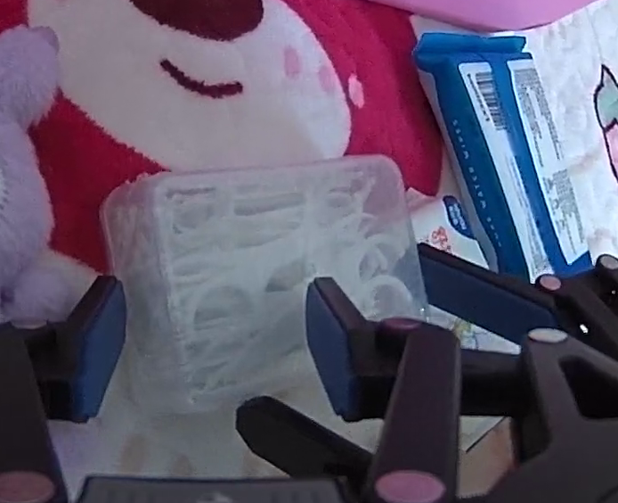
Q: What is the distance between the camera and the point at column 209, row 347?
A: About 5.8 inches.
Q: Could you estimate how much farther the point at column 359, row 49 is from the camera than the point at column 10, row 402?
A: My estimate is 6.5 inches.
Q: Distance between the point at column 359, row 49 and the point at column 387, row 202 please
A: It comes to 3.3 inches.
